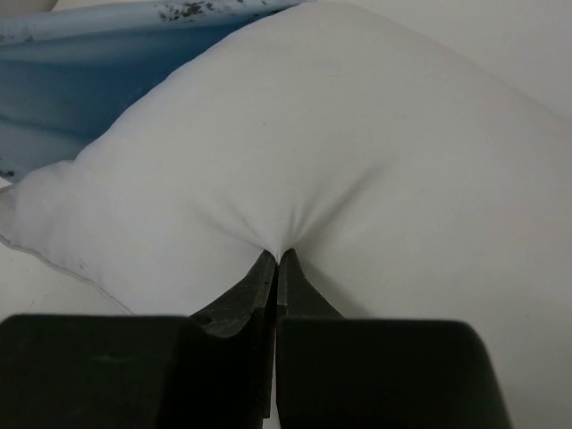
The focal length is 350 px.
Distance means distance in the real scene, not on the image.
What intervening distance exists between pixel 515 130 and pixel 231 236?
0.559 feet

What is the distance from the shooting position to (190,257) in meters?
0.178

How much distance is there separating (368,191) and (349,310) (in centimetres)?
6.3

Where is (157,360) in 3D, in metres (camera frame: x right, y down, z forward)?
(-0.012, 0.013, 0.031)

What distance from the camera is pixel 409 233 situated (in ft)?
0.598

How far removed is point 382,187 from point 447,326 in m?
0.161

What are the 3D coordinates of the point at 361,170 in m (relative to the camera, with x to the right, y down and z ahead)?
(0.036, -0.022, 0.189)

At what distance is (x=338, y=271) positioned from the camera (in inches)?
6.98

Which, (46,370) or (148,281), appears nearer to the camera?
(46,370)

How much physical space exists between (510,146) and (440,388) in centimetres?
20.4

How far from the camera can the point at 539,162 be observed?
0.625 ft

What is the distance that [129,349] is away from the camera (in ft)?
0.104

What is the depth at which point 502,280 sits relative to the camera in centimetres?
17.2

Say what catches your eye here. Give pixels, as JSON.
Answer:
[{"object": "pillowcase", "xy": [268, 134]}, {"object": "pillow", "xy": [357, 143]}]

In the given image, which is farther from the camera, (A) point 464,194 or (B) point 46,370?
(A) point 464,194

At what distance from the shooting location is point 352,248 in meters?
0.180

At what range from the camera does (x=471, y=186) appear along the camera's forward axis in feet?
0.615
